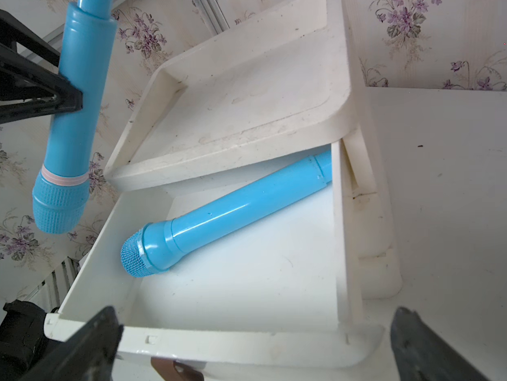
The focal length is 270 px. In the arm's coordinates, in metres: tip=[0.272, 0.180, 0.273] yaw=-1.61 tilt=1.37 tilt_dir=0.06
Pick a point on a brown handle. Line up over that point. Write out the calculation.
Brown handle: at (181, 376)
Spot straight below the gripper: (300, 369)
Offset right in the image ~ -0.089 m
Offset up in the image ~ 0.015 m (measured in the arm's xy plane; from this camera angle, the point appears below the landing spot)
Image right, in the arm's axes = (cos(yaw), sin(yaw)) = (cos(-1.61), sin(-1.61)) = (-0.039, -0.999)
Image up, in the arm's axes = (-sin(yaw), cos(yaw)) = (0.999, -0.039)
Move = offset right * image right + offset up * image up = -0.089 * (-0.039, -0.999) + 0.015 * (0.999, -0.039) = (0.018, 0.088) m
New position = tip + move = (0.272, 0.180) + (0.018, 0.088) = (0.290, 0.268) m
Distance to move = sqrt(0.018**2 + 0.088**2) = 0.090 m
Lined up to begin with (within 0.02 m)? 0.090 >= 0.02, so no
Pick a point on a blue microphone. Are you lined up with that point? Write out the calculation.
Blue microphone: at (59, 193)
Spot straight below the gripper: (300, 369)
Offset right in the image ~ -0.182 m
Offset up in the image ~ 0.128 m
Image right, in the arm's axes = (cos(yaw), sin(yaw)) = (cos(-1.61), sin(-1.61)) = (-0.039, -0.999)
Image up, in the arm's axes = (-sin(yaw), cos(yaw)) = (0.999, -0.039)
Move = offset right * image right + offset up * image up = -0.182 * (-0.039, -0.999) + 0.128 * (0.999, -0.039) = (0.135, 0.177) m
New position = tip + move = (0.272, 0.180) + (0.135, 0.177) = (0.407, 0.357) m
Distance to move = sqrt(0.135**2 + 0.177**2) = 0.223 m
Lined up (within 0.02 m)? 0.223 >= 0.02, so no
